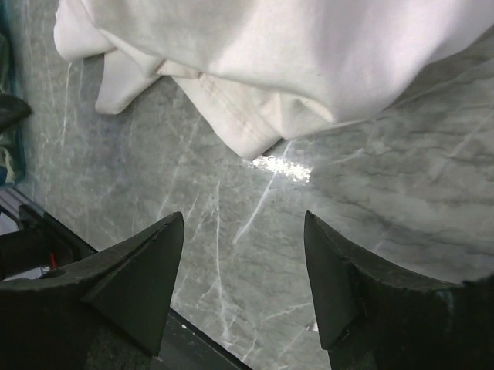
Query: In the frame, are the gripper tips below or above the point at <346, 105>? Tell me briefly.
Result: The gripper tips appear below the point at <346, 105> in the frame.
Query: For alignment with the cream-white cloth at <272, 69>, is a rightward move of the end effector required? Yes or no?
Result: yes
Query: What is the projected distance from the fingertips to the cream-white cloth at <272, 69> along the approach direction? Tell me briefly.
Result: The cream-white cloth at <272, 69> is 0.025m ahead.
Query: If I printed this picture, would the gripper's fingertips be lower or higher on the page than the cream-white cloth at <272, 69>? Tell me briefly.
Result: In the picture, the gripper's fingertips appear lower than the cream-white cloth at <272, 69>.
